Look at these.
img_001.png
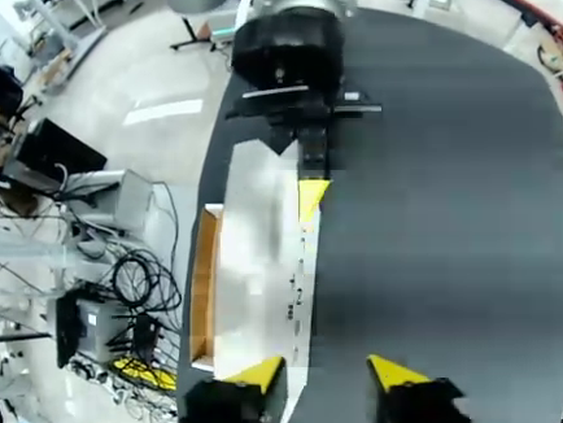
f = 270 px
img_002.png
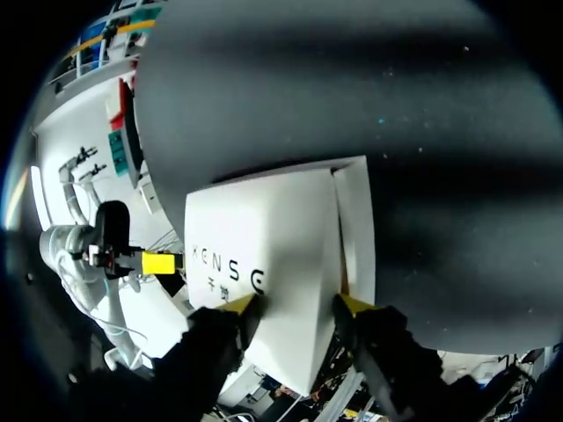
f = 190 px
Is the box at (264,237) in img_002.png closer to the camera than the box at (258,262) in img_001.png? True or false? true
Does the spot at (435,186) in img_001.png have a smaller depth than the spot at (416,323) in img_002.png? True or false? false
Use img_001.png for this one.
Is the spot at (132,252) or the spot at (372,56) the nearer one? spot at (372,56)
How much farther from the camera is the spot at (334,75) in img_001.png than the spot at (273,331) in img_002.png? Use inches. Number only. 2.8
